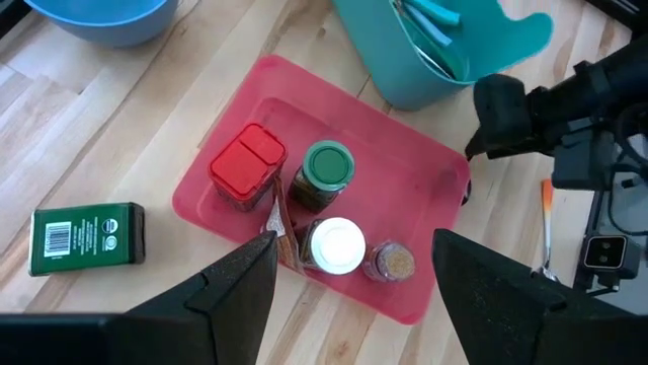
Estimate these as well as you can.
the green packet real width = 56 millimeters
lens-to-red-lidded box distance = 283 millimeters
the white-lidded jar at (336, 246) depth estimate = 258 millimeters
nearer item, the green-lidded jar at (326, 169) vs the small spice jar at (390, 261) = the green-lidded jar
